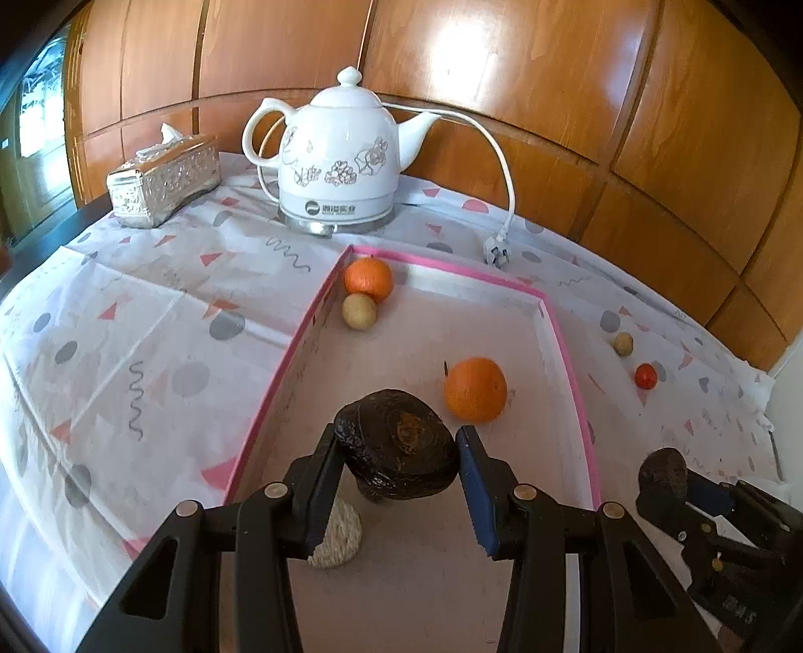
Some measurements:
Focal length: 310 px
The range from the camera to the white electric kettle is 25.9 centimetres.
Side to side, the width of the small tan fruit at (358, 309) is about 2.4 centimetres.
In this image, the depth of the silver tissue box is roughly 28.7 centimetres.
